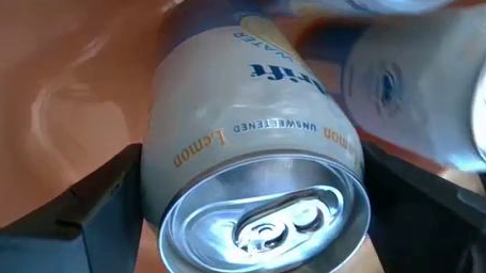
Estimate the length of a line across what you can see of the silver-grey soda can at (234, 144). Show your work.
Actual size ≈ 5.8 cm
Endpoints: (141, 158), (353, 128)
Apparent size = sqrt((353 - 141)^2 + (158 - 128)^2) = 214 px
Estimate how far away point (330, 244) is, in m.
0.099
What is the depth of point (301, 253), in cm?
9.9
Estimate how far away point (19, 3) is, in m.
0.095
